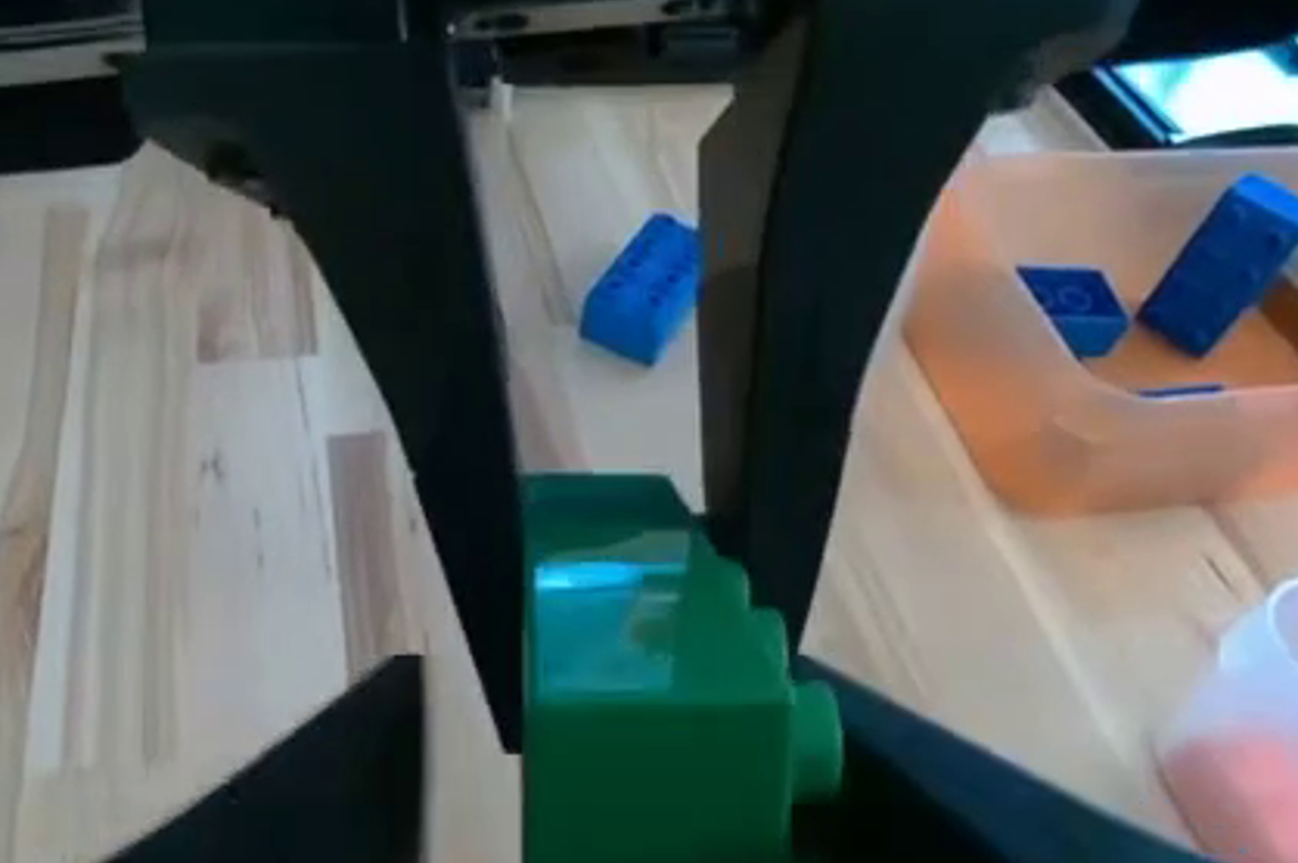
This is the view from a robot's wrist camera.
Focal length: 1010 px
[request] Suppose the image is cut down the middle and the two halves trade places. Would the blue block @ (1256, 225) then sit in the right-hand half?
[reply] no
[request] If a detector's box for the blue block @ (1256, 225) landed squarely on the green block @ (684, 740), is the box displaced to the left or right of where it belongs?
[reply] left
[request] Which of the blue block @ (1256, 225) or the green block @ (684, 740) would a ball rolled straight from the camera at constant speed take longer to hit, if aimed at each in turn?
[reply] the blue block
